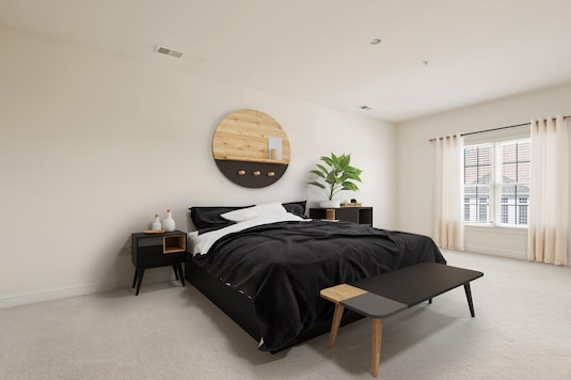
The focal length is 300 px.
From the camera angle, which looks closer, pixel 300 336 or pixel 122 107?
pixel 300 336

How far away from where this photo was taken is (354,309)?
1663 mm

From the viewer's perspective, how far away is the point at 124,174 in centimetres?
351

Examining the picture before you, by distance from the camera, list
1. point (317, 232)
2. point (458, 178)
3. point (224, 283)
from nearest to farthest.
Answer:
point (224, 283) < point (317, 232) < point (458, 178)

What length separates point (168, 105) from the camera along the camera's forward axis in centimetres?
380

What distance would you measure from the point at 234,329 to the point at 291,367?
0.69 m

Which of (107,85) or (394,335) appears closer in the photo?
(394,335)

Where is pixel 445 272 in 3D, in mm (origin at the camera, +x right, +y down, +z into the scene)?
(1351, 699, 2419)

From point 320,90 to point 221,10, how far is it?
211 cm

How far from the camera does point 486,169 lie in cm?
504

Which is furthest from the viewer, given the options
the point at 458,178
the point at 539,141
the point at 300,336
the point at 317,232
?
the point at 458,178

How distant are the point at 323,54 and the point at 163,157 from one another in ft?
7.31

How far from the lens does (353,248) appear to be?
7.86 ft

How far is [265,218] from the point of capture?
3632mm

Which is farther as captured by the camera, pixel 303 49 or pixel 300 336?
pixel 303 49

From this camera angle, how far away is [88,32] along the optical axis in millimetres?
3075

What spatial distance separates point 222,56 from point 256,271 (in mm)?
2564

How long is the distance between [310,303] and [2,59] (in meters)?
3.55

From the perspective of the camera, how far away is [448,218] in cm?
533

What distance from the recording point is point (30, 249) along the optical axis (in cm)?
305

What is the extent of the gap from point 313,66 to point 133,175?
8.09ft

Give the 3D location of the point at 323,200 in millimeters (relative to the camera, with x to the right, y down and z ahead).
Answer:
(690, 185, 5262)

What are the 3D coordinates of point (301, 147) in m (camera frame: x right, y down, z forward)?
(0.27, -0.68, 4.94)
